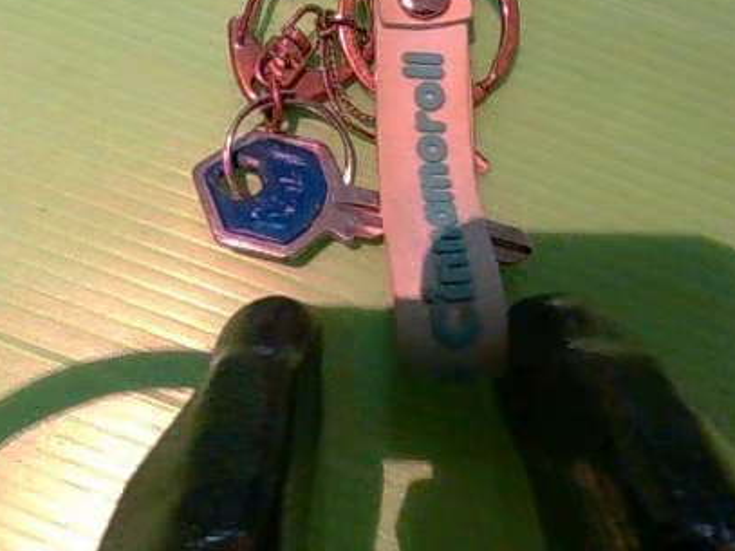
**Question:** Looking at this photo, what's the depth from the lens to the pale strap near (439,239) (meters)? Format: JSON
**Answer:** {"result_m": 0.10}

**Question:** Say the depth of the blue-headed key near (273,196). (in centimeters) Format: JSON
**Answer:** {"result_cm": 11}

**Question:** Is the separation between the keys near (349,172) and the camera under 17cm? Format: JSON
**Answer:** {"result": true}

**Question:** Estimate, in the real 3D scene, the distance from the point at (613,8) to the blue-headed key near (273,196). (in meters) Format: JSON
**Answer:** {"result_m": 0.06}

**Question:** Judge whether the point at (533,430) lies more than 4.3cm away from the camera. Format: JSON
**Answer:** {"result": true}

